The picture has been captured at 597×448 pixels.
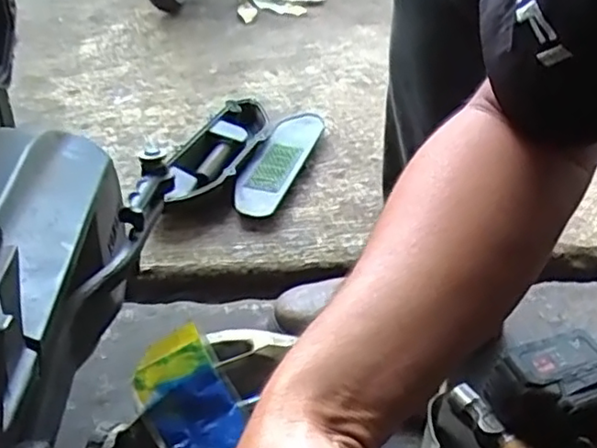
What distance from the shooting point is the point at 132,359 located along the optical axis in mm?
770

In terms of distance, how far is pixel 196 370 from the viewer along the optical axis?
647 millimetres

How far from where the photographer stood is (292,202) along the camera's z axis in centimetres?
108.0

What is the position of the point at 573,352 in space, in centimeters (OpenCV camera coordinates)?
(27.8, 13.0, 63.7)

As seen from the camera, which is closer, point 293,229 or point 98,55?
point 293,229

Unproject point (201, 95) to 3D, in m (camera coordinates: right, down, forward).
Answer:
(-0.209, -0.277, 1.371)

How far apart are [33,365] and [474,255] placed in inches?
8.49

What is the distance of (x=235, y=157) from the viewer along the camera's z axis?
1.087 metres

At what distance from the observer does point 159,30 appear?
1.696m

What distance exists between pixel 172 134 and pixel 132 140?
0.081m

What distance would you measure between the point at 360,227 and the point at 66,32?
1.127m

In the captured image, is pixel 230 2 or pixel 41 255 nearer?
pixel 41 255

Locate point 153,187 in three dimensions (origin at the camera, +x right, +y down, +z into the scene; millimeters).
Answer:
(-91, -23, 398)

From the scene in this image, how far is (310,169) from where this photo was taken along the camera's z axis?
3.790ft

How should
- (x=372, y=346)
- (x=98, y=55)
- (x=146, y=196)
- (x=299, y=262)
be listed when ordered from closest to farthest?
1. (x=372, y=346)
2. (x=146, y=196)
3. (x=299, y=262)
4. (x=98, y=55)

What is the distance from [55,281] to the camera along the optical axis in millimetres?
308

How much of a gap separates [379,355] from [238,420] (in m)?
0.396

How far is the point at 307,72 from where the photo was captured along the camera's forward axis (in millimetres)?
1483

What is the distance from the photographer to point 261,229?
1.025m

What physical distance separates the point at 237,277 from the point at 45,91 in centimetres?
76.3

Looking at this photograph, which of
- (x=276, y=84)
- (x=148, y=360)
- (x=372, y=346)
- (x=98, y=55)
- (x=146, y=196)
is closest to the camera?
(x=372, y=346)

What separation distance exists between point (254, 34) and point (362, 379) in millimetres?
1511

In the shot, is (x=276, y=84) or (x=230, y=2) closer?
(x=276, y=84)
